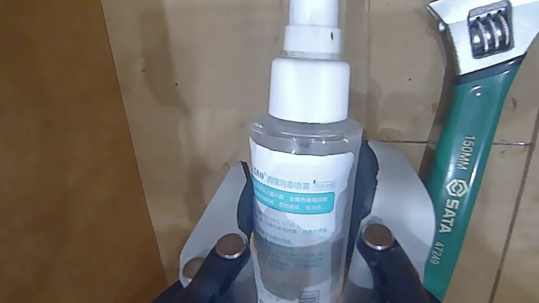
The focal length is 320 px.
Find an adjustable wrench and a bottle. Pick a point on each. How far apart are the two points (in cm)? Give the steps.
Adjustable wrench: at (492, 23), depth ≈ 9.7 cm
Bottle: at (306, 146), depth ≈ 9.6 cm
Difference across the image ≈ 7.3 cm
Depth difference = 9.7 − 9.6 = 0.1 cm
Straight-line distance = √(difference across the image² + depth difference²) = √(7.3² + 0.1²) = 7.3 cm
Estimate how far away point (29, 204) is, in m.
0.109
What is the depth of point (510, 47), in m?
0.099
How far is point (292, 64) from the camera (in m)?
0.092
